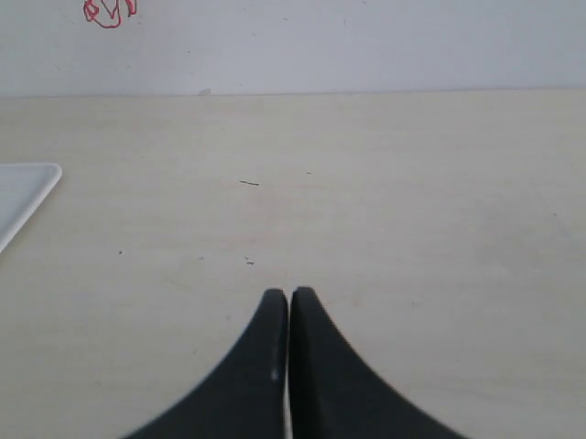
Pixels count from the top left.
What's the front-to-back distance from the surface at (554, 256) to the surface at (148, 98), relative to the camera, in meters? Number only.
0.335
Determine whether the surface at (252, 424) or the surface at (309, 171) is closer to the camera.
surface at (252, 424)
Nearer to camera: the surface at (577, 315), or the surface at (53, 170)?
surface at (577, 315)
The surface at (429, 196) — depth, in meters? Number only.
0.448
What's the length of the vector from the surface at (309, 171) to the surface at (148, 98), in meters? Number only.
0.340
